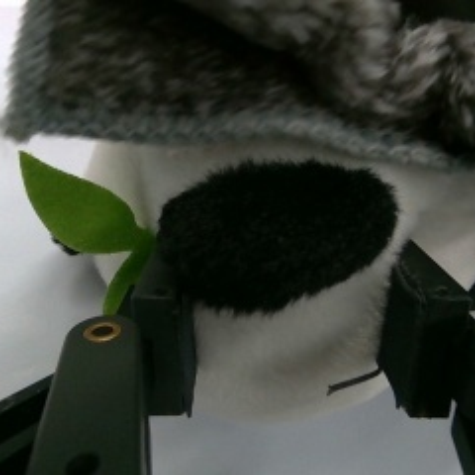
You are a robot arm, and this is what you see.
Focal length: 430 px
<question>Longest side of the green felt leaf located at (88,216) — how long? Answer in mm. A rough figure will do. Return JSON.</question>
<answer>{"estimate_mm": 27}</answer>
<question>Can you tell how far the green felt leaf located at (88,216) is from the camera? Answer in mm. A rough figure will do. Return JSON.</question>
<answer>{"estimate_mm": 96}</answer>
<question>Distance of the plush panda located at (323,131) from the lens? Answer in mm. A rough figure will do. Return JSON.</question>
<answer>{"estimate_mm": 74}</answer>
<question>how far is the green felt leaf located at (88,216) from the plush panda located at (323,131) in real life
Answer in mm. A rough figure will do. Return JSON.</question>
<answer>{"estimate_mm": 55}</answer>
